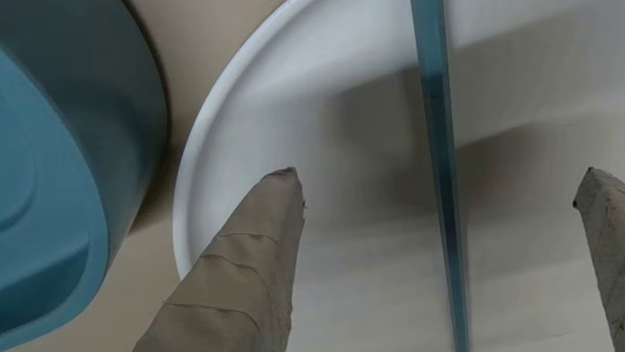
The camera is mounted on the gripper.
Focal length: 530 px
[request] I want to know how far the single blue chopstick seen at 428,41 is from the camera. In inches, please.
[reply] 5.5 inches.
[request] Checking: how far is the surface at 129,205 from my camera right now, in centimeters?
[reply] The surface at 129,205 sits about 14.5 centimeters away.
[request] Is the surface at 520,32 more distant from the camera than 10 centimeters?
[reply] Yes.
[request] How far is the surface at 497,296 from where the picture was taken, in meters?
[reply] Depth: 0.193 meters.
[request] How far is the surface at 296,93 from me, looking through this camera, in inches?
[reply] 6.1 inches, roughly.
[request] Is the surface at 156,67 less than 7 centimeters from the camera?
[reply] No.
